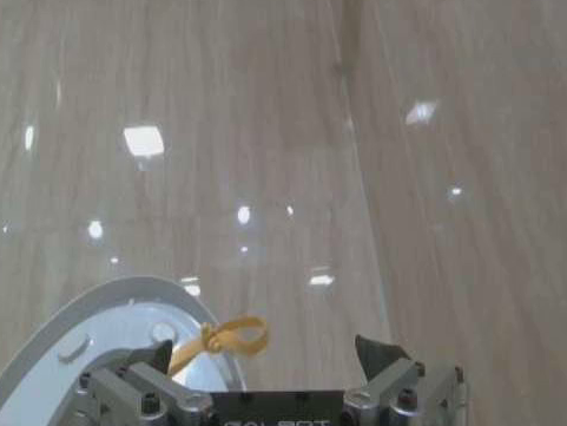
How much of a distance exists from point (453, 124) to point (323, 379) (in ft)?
1.415

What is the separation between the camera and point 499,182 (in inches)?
17.43

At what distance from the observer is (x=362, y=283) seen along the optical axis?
839 millimetres

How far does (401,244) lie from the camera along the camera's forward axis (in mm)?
725

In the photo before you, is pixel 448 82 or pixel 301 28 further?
pixel 301 28

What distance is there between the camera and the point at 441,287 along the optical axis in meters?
0.580

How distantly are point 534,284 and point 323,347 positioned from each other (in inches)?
17.64

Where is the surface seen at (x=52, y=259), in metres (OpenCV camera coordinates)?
(-0.527, 0.078, 0.814)

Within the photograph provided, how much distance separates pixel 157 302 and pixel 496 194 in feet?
1.517

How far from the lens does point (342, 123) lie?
100.8 centimetres

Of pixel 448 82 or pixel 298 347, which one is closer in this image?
pixel 448 82

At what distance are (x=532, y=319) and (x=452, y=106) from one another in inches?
9.27

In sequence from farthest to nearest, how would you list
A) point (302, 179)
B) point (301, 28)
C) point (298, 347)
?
point (301, 28) > point (302, 179) > point (298, 347)

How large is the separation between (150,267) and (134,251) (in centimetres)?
4.8

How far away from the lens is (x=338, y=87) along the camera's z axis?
3.448 ft

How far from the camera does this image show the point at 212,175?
0.927 m

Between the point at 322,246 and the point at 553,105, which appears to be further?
the point at 322,246

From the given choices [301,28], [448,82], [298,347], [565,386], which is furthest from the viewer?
[301,28]

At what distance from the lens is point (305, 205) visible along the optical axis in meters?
0.911

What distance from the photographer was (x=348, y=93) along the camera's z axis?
1.022 metres

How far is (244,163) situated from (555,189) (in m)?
0.682

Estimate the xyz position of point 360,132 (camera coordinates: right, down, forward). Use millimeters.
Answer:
(183, -144, 938)

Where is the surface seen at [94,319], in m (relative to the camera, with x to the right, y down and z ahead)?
(-0.276, 0.116, 0.527)
